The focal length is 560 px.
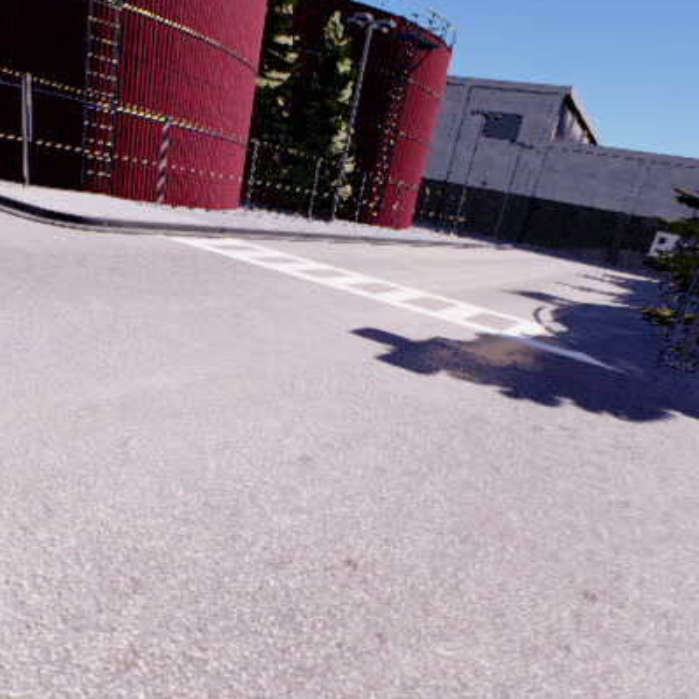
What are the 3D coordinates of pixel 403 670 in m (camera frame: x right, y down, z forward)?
(0.24, 1.45, 2.44)

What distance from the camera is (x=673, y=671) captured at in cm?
287

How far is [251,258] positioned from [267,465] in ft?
34.4

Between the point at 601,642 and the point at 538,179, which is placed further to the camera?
the point at 538,179

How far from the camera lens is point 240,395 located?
516cm

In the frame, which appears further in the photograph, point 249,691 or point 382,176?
point 382,176

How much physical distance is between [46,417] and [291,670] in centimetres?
270

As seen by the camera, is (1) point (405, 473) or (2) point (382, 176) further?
(2) point (382, 176)

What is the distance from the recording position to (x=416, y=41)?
3614cm

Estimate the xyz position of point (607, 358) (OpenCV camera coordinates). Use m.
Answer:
(4.59, 0.21, 10.51)

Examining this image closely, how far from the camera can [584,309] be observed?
17509 millimetres

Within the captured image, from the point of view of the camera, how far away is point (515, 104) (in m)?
64.5

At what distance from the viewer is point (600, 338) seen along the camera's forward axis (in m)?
12.3

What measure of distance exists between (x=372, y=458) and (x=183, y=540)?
1898mm

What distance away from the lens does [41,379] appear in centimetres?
452

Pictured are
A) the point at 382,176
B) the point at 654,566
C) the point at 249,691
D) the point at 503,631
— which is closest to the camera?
the point at 249,691

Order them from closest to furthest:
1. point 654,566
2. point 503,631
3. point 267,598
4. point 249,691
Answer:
point 249,691, point 267,598, point 503,631, point 654,566

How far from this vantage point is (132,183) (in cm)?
2084

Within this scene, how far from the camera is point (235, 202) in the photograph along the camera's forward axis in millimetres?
27457

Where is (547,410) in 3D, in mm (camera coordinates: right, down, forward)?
(2316, 755, 6803)

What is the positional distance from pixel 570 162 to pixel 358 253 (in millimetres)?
50441

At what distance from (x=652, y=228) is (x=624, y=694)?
2745 inches

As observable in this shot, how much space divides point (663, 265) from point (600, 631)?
35.4 ft
